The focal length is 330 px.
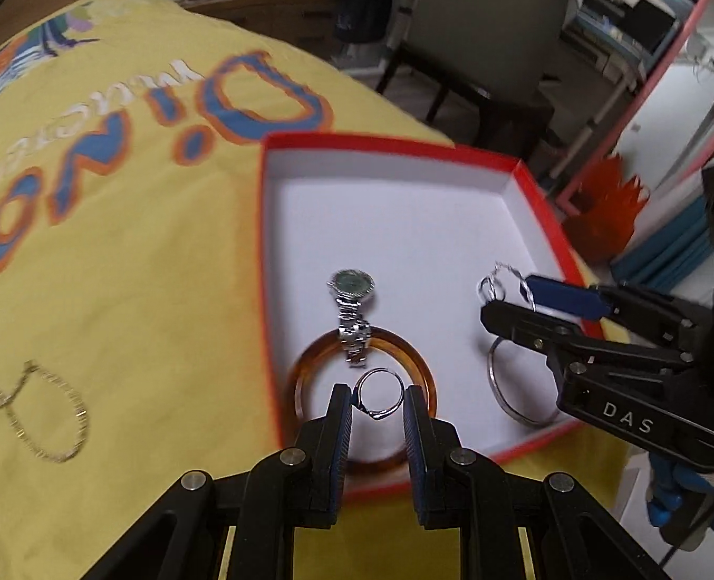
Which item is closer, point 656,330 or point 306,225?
point 656,330

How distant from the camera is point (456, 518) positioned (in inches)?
2.31

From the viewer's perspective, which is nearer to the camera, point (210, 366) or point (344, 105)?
point (210, 366)

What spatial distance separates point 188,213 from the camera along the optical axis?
18.4cm

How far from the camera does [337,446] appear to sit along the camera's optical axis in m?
0.082

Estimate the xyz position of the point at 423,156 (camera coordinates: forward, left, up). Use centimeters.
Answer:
(22.5, -4.8, 10.0)

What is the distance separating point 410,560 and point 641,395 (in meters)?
0.127

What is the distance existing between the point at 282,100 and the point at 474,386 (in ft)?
0.992

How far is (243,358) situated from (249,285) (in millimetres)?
41

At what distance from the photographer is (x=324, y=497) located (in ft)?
0.210

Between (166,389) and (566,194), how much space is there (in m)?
1.533

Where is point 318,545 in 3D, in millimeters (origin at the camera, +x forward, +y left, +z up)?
(113, 20, -115)

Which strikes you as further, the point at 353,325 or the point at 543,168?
the point at 543,168

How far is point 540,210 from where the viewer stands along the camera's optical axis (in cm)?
22.1

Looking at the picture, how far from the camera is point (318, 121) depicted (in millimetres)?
271

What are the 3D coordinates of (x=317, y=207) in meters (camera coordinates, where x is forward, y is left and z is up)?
(0.212, 0.027, 0.055)

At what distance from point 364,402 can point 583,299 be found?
0.443 feet

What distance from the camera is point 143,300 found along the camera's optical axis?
0.152m

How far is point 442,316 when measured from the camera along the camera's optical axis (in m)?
0.193

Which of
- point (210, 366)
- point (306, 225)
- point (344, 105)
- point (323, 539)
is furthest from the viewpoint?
point (344, 105)

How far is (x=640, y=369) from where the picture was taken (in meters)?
0.088

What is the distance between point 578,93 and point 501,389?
4.396 ft

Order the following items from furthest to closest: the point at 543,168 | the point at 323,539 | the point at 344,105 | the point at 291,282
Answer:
the point at 543,168
the point at 344,105
the point at 291,282
the point at 323,539
